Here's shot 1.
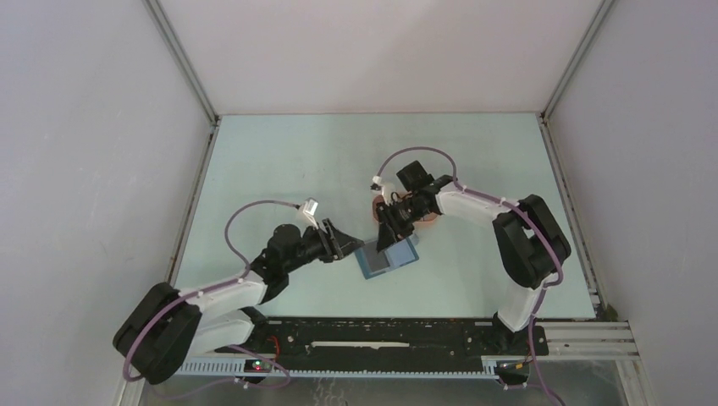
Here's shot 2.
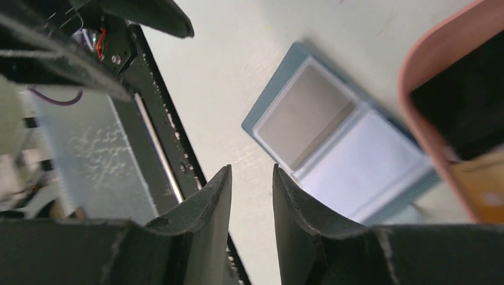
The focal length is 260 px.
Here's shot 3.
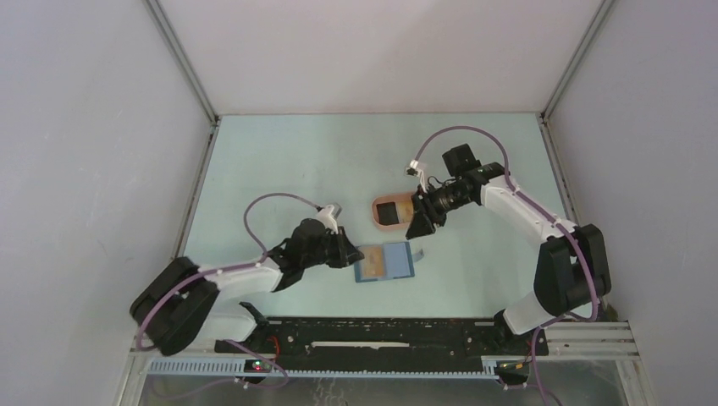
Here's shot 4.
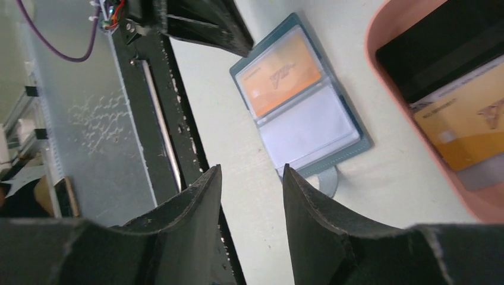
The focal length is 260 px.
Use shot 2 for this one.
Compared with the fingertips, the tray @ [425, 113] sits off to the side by 12.1 centimeters to the right.
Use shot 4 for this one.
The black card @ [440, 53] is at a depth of 19.5 centimeters.
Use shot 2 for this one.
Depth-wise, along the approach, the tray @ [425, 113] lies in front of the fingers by 4.6 centimeters.
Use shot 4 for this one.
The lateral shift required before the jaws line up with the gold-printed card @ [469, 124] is 16.4 centimeters to the right.
